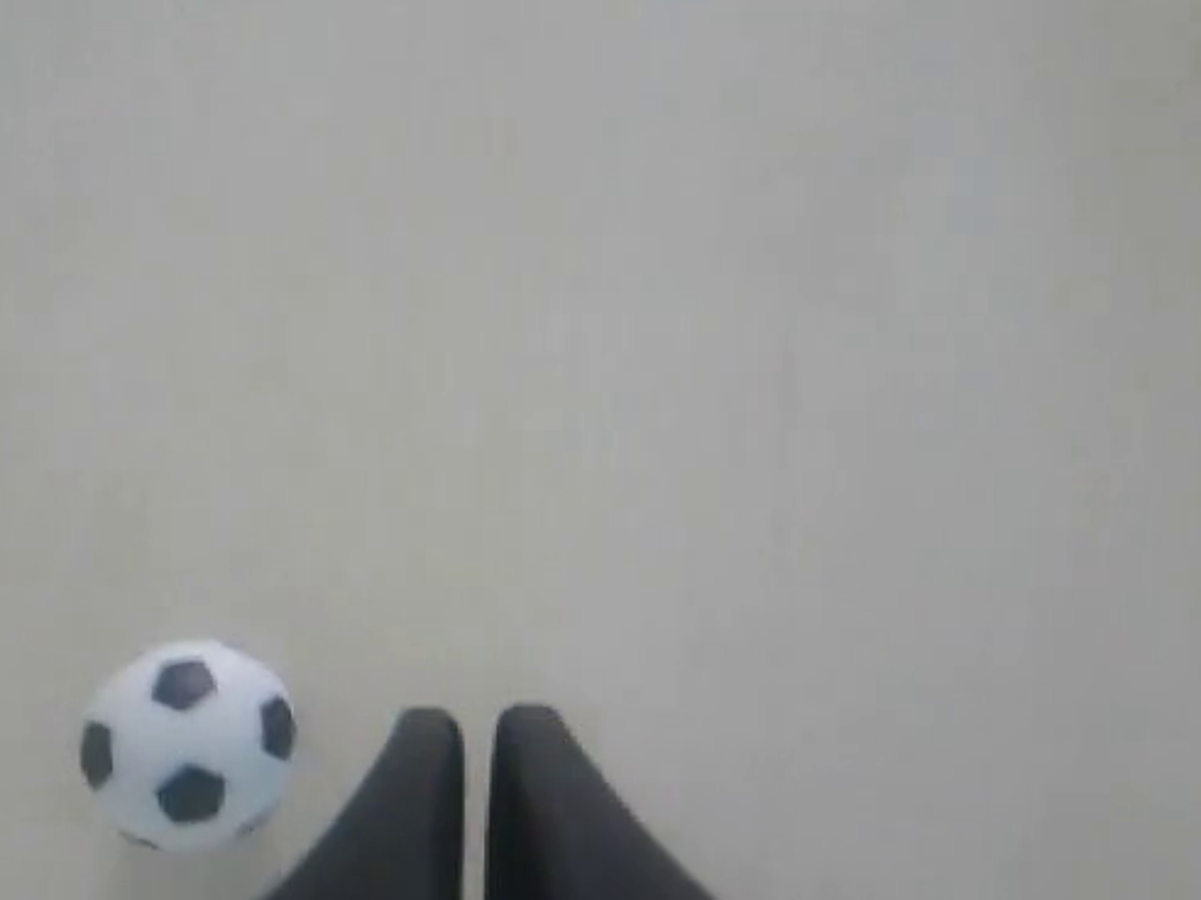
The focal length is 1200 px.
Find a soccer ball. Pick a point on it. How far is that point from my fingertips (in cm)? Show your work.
Where the fingertips would meet: at (496, 853), depth ≈ 12.0 cm
Soccer ball: at (192, 742), depth ≈ 18.6 cm
Forward = object depth - fingertip depth = 18.6 - 12.0 = 6.6 cm
Right of the fingertips ≈ -4.6 cm
Down from the fingertips ≈ 0.1 cm
Straight-line distance = sqrt(forward^2 + right^2 + down^2) = sqrt(6.6^2 + (-4.6)^2 + 0.1^2) = 8.0 cm
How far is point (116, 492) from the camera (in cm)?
23.4
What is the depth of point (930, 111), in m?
0.23
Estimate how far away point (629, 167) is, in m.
0.24
